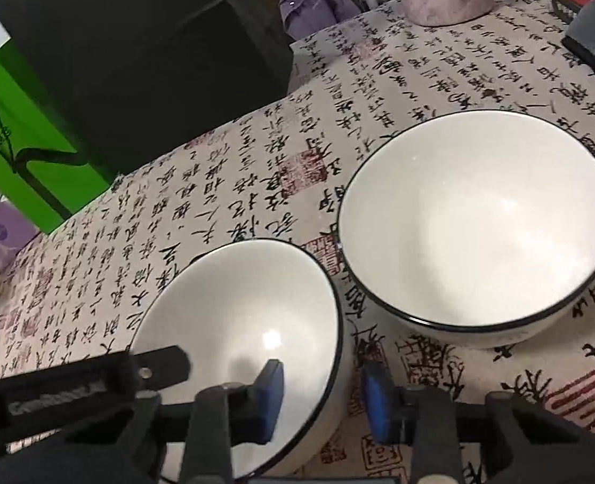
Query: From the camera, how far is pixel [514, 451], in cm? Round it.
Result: 6 centimeters
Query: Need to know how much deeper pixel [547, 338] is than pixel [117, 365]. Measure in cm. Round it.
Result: 2 centimeters
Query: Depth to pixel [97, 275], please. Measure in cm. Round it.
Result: 38 centimeters
